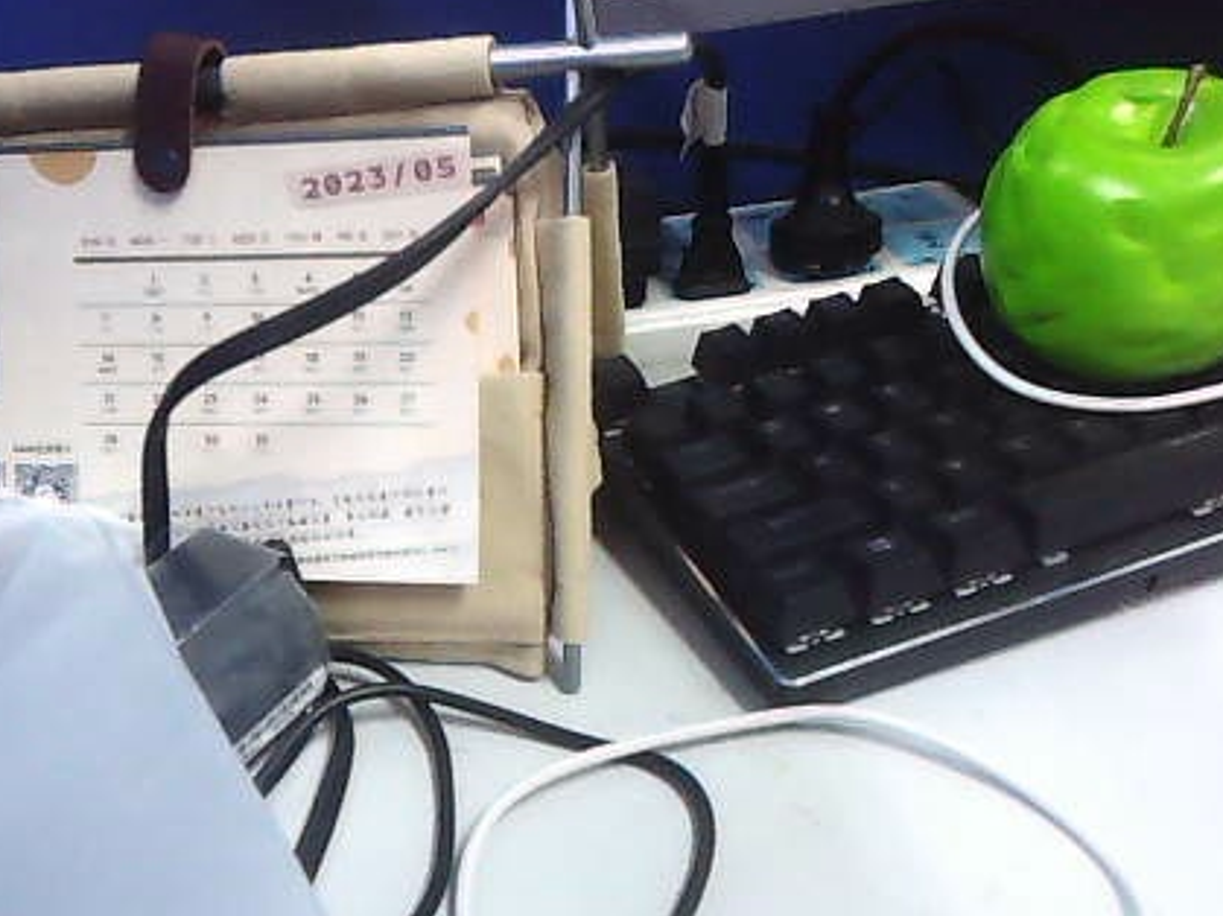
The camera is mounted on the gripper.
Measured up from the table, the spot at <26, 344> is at 0.086 meters.
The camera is 0.231 meters above the table.
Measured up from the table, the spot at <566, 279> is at 0.098 meters.
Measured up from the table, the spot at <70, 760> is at 0.058 meters.
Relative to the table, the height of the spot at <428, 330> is 0.087 meters.
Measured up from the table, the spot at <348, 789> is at 0.000 meters.
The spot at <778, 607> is 0.028 meters above the table.
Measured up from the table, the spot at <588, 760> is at 0.000 meters.
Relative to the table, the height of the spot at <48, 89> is 0.144 meters.
